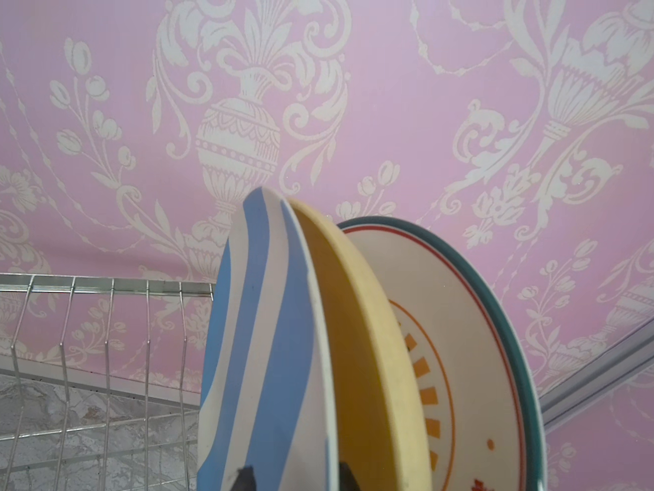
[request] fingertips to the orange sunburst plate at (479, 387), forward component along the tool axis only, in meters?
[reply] 0.038 m ahead.
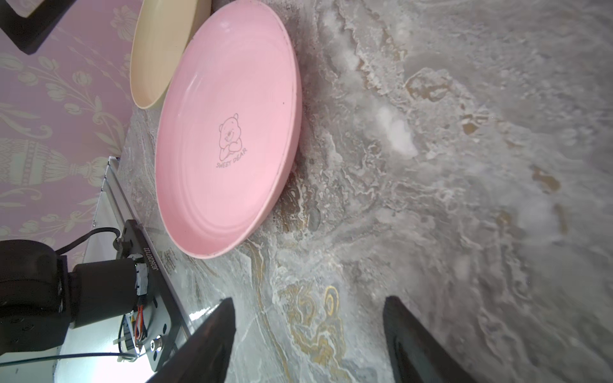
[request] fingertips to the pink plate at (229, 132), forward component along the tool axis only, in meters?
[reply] 0.141 m ahead.
